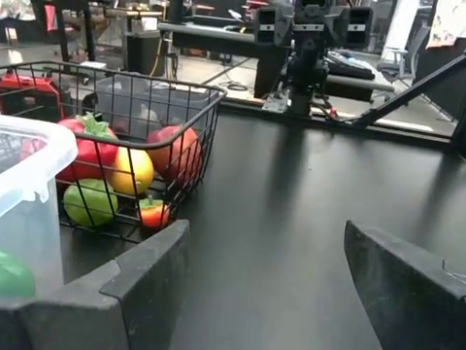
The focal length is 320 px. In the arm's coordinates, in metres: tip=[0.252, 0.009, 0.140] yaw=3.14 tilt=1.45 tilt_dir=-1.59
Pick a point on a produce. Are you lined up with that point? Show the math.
Produce: at (98, 200)
Going straight down, the gripper lands: below the image
Offset right in the image ≈ -0.138 m
Offset up in the image ≈ 0.178 m
Image right, in the arm's axes = (cos(yaw), sin(yaw)) = (cos(3.14), sin(3.14)) = (-1.000, 0.002)
Image up, in the arm's axes = (-sin(yaw), cos(yaw)) = (-0.002, -1.000)
Move = offset right × image right + offset up × image up = -0.138 × (-1.000, 0.002) + 0.178 × (-0.002, -1.000) = (0.138, -0.178) m
Target = tip + move = (0.252, 0.009) + (0.138, -0.178) = (0.390, -0.169) m
Distance to move = √(0.138² + (-0.178)²) = 0.225 m
Lined up (within 0.02 m)? 0.225 ≥ 0.02, so no
